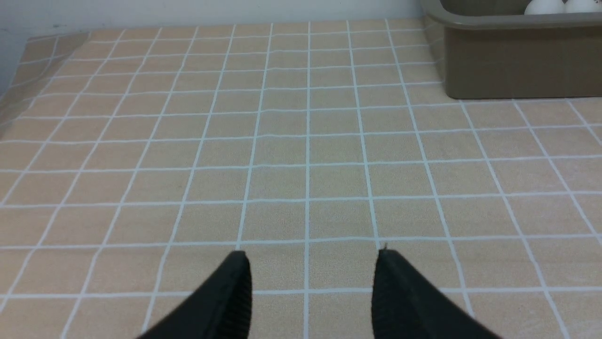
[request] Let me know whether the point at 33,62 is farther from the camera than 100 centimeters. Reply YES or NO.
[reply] NO
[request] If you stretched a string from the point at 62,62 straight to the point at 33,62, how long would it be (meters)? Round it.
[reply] My estimate is 0.04 meters.
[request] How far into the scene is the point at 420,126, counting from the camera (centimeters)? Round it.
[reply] Looks like 38 centimeters.
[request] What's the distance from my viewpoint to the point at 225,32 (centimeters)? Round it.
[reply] It's 54 centimeters away.
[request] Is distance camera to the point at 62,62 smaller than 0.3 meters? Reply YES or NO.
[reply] NO
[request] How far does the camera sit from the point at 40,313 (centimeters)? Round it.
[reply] About 26 centimeters from the camera.
